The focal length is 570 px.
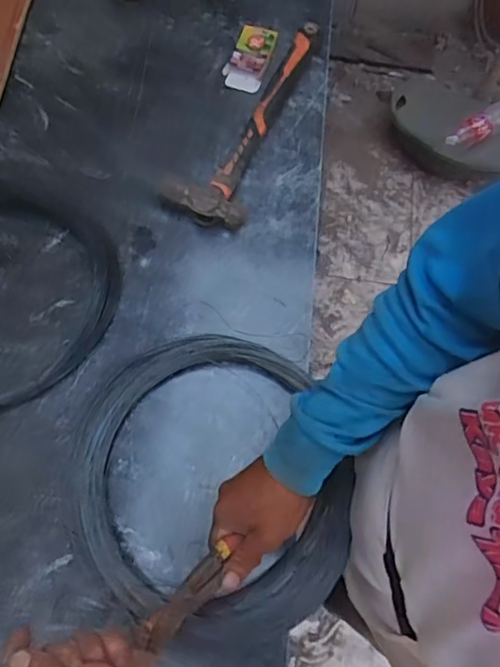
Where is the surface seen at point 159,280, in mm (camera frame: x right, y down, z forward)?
(-114, -68, 706)

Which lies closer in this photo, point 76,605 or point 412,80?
point 76,605

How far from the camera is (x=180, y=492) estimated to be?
0.632 metres

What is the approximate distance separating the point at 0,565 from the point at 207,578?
0.247m

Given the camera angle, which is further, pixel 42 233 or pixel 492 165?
pixel 492 165

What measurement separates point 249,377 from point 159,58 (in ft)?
1.635

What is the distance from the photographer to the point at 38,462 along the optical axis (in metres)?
0.636

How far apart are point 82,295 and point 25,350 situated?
3.66 inches

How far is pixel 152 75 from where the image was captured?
799mm

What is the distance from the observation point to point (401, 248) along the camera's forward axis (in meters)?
1.578

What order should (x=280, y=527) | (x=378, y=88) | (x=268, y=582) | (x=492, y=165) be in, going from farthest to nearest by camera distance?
(x=378, y=88) → (x=492, y=165) → (x=268, y=582) → (x=280, y=527)

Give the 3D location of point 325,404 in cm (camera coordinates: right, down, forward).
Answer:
(6.1, 5.6, 47.3)

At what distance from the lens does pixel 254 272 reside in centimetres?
71.3

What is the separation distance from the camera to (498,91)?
1.759 meters

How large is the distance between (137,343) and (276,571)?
0.287 metres

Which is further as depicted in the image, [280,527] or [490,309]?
[280,527]

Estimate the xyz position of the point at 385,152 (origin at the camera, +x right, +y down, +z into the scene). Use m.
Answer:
(0.409, -0.555, 1.692)

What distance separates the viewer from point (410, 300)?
43.7 centimetres

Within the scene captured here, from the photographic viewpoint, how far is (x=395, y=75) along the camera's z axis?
1.793 m

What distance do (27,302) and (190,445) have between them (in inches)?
10.70

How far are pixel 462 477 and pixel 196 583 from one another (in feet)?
0.858

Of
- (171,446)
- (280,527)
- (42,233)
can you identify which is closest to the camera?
(280,527)

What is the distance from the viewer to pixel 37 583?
1.970 ft
